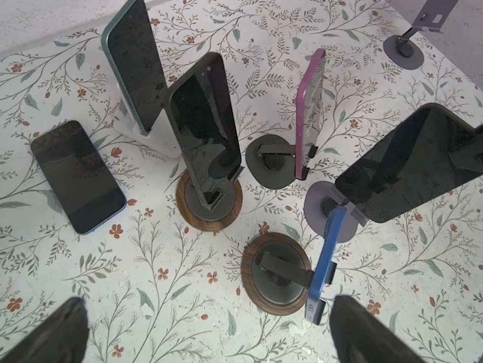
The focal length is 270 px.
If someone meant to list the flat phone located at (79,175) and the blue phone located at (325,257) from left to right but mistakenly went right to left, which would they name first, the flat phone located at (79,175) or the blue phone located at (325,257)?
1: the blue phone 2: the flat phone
1
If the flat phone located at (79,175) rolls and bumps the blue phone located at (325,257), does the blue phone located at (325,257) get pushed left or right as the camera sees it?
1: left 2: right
2
